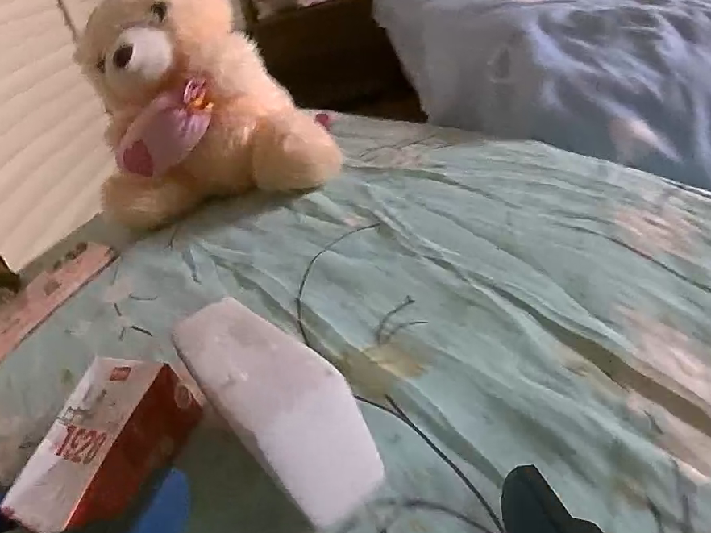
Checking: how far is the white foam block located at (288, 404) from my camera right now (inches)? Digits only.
4.6
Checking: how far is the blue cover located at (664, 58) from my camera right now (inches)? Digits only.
11.1
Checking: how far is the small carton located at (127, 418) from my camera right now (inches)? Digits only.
6.6
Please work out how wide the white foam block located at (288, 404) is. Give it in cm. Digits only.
2.9
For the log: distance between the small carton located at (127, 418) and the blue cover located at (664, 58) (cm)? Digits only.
42.8
